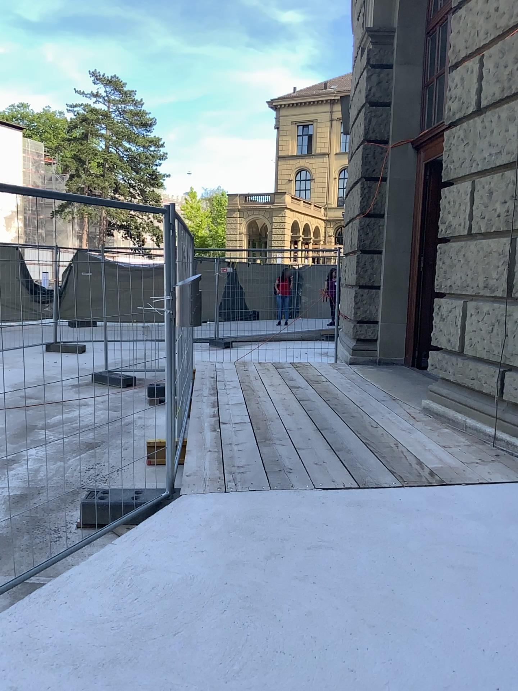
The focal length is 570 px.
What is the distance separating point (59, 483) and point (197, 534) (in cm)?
170

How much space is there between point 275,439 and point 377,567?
6.32ft

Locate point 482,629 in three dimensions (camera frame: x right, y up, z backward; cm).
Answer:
(89, -115, -226)

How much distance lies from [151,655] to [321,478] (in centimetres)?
188

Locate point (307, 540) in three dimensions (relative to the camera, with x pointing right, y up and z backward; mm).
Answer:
(253, -1029, -2928)

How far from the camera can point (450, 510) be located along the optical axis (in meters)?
3.28

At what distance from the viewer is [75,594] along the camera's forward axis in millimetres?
2502

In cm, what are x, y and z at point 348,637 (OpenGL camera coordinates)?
(35, -115, -222)

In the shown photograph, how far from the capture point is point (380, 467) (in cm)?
398

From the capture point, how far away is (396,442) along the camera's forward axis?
175 inches

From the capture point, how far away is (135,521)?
3.40 m

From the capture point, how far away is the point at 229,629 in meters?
2.26

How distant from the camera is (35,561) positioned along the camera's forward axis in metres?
3.22

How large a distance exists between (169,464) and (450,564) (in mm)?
1724

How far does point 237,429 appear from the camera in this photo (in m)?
4.85

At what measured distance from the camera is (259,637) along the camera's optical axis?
222cm
